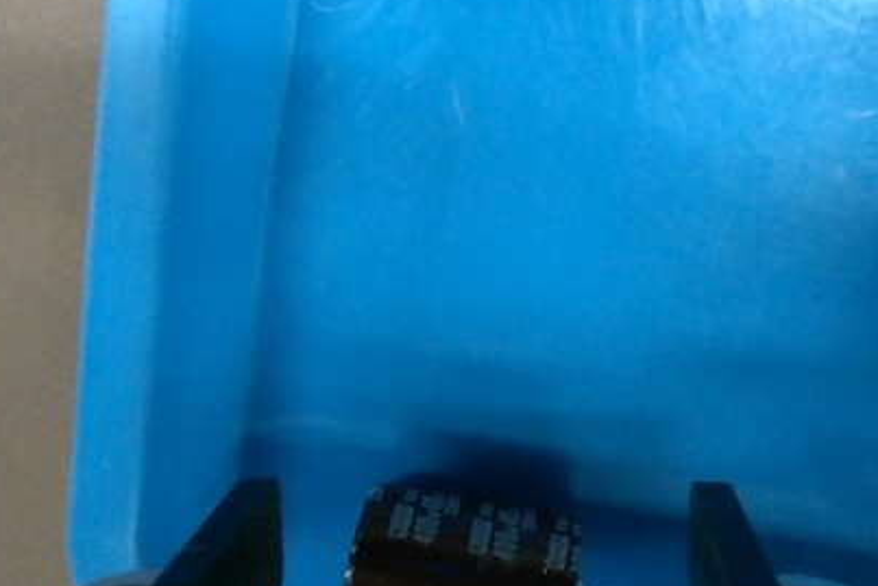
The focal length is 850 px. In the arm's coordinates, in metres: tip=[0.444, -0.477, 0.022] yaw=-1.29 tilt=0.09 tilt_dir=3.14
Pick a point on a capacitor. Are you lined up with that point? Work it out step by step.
Capacitor: pixel (465, 576)
Spot straight below the gripper: (487, 515)
Offset right in the image ≈ -0.004 m
Offset up in the image ≈ -0.008 m
Image right, in the arm's axes = (cos(yaw), sin(yaw)) = (cos(-1.29), sin(-1.29)) = (0.277, -0.961)
Image up, in the arm's axes = (-sin(yaw), cos(yaw)) = (0.961, 0.277)
Move = offset right * image right + offset up * image up = -0.004 * (0.277, -0.961) + (-0.008) * (0.961, 0.277) = (-0.009, 0.002) m
New position = tip + move = (0.444, -0.477) + (-0.009, 0.002) = (0.435, -0.475) m
Distance to move = sqrt((-0.009)^2 + 0.002^2) = 0.009 m
Lined up (within 0.02 m)? 0.009 < 0.02, so yes
